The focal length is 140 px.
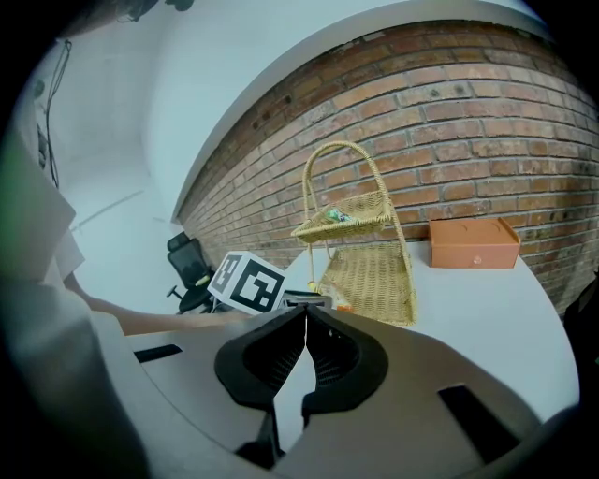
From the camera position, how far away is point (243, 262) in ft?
0.500

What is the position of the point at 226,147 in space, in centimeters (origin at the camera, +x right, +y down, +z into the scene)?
(-43.9, -50.4, 65.1)

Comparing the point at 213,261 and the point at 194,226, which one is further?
the point at 213,261

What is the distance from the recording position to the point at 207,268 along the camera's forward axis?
162.1cm

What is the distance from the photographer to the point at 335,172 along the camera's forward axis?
463 millimetres

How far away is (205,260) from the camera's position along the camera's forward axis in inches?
68.40

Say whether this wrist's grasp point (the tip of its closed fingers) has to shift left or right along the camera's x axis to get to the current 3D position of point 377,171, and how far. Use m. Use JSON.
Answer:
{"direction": "right", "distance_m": 0.123}

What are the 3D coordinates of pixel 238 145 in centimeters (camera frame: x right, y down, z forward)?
(-34.5, -47.2, 60.9)

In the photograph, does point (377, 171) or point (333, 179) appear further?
point (333, 179)

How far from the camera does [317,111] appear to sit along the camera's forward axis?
383 millimetres

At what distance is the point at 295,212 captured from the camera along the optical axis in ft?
2.086

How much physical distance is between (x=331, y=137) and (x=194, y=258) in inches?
82.62

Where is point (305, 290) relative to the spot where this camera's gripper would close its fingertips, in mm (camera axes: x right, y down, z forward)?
(7, 115, 322)

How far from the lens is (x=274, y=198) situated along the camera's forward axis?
25.84 inches

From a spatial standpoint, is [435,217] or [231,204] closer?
[435,217]

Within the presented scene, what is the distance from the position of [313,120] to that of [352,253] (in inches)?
18.69

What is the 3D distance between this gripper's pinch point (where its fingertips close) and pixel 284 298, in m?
0.074

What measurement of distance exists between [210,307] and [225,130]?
196.8 centimetres

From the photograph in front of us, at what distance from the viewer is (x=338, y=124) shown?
379 millimetres

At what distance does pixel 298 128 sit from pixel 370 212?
412 mm

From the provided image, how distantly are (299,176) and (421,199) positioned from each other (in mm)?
446

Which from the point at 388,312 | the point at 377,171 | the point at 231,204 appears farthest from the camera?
the point at 231,204

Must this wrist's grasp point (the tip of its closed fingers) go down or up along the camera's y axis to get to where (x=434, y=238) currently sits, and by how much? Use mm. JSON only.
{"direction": "up", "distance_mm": 51}

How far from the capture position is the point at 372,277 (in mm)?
343

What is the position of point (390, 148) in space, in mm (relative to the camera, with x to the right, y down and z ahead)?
(253, -265, 341)

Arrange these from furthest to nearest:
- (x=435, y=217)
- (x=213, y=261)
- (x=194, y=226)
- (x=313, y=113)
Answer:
(x=213, y=261), (x=194, y=226), (x=313, y=113), (x=435, y=217)

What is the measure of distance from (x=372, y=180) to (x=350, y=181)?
73 millimetres
